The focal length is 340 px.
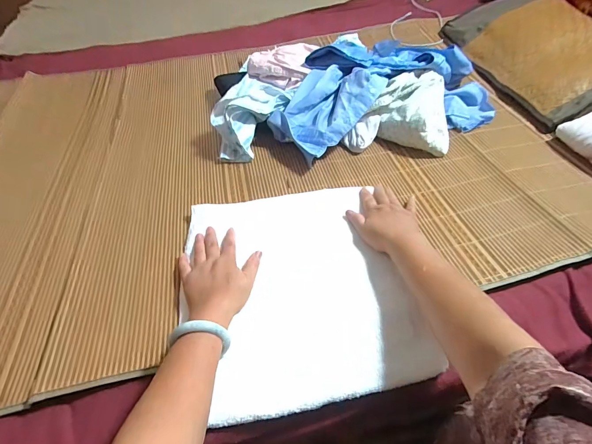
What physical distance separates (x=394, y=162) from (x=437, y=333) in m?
0.436

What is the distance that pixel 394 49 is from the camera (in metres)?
0.881

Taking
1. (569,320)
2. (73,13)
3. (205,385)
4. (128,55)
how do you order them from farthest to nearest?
(73,13)
(128,55)
(569,320)
(205,385)

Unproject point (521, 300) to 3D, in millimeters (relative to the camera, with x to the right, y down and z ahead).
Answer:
(326, 114, 485)

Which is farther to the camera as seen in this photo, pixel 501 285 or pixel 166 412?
pixel 501 285

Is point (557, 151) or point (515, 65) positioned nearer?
point (557, 151)

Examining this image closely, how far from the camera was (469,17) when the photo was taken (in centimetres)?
108.2

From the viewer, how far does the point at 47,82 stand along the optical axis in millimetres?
1016

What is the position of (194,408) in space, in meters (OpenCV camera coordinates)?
(-0.102, 0.187, 0.337)

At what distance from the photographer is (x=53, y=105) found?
0.933 meters

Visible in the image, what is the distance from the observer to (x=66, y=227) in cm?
62.0

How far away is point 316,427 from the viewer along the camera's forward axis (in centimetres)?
43.0

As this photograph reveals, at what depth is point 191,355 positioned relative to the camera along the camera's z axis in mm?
378

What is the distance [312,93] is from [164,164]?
0.369m

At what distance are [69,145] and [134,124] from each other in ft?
0.515

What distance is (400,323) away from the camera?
452 mm

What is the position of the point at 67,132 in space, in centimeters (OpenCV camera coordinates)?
(-57.4, -22.6, 84.4)

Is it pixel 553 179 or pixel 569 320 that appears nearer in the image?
pixel 569 320

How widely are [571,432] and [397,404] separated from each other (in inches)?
12.31

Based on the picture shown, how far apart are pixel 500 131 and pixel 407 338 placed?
1.957 feet

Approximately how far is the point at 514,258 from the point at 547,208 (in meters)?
0.136

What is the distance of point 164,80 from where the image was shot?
3.332ft

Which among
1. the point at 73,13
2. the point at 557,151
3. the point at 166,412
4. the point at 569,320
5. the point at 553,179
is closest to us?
the point at 166,412
